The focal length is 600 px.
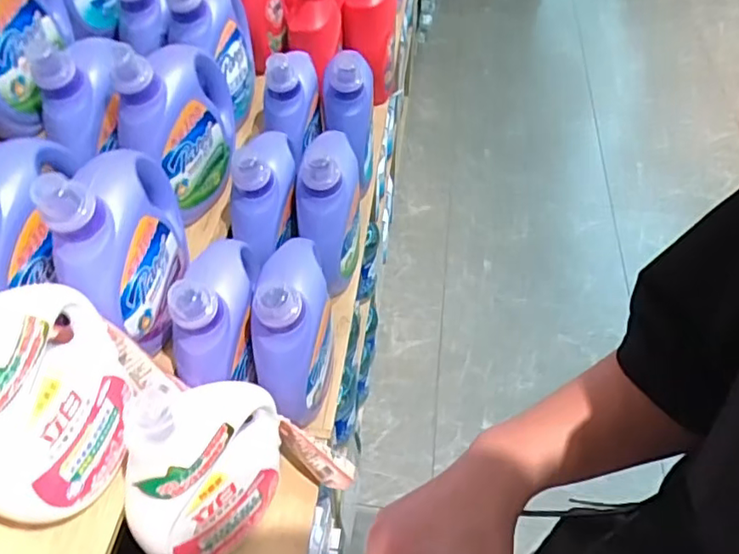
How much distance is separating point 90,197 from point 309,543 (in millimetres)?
542

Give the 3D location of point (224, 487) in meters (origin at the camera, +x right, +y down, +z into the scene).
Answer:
(-0.163, 0.237, 0.679)

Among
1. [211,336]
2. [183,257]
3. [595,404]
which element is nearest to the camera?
[595,404]

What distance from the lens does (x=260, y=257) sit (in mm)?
925

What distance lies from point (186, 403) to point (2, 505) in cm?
21.2

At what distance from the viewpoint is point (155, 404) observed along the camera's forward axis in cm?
58.0

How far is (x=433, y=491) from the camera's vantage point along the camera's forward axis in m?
0.410

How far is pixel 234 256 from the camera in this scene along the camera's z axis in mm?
838

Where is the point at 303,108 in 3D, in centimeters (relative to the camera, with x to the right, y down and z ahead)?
(-12.4, -31.8, 113.5)

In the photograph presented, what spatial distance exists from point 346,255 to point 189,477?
0.489 metres

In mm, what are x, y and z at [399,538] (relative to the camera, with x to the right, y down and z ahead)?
(19, 163, 375)

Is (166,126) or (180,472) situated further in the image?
(166,126)

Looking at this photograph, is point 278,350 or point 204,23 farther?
point 204,23

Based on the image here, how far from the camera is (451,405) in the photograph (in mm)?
1794

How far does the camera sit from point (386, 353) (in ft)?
6.524

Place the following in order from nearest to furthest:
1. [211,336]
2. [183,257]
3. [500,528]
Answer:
[500,528] < [211,336] < [183,257]

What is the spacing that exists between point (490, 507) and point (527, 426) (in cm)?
6.9

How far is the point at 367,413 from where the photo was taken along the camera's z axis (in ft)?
6.017

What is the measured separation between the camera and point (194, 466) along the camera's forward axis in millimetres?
606

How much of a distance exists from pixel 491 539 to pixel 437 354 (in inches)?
62.65

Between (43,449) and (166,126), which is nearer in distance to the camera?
(43,449)

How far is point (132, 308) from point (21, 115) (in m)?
0.385

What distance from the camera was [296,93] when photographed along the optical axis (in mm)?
1107
